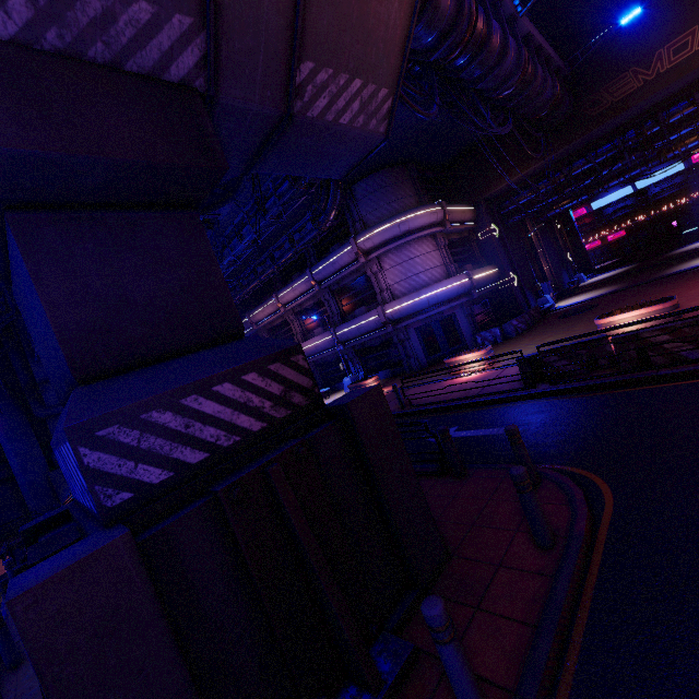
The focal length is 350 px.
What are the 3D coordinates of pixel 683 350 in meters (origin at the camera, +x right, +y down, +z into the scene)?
(7.73, 0.01, 8.10)

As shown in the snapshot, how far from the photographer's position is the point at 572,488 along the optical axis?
17.9 ft

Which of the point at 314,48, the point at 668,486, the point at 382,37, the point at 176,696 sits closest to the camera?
the point at 176,696

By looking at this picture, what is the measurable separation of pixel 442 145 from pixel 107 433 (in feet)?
81.2

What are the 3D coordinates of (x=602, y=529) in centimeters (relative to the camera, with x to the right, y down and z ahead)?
(341, 242, 471)

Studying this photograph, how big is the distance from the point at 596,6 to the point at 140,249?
88.6 ft

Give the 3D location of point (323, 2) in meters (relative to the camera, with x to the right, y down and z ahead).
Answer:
(-0.40, -5.46, 5.50)

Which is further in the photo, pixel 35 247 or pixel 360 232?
pixel 360 232

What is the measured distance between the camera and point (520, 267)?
1118 inches

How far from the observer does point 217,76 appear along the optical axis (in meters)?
4.94

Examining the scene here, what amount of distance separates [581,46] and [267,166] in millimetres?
22691

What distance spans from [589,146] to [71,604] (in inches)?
1174

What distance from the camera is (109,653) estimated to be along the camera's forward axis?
249cm

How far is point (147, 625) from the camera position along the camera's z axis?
2.67 meters

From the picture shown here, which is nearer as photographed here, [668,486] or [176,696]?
[176,696]

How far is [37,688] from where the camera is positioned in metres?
5.80

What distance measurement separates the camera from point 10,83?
3395mm

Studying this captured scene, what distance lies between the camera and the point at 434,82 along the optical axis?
449 inches

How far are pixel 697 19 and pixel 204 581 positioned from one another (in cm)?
2785

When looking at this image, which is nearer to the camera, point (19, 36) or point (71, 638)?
point (71, 638)

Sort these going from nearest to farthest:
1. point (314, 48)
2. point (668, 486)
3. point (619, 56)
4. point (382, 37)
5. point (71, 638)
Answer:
point (71, 638), point (668, 486), point (314, 48), point (382, 37), point (619, 56)

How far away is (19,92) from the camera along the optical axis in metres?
3.43

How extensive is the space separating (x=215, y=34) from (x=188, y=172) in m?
1.96
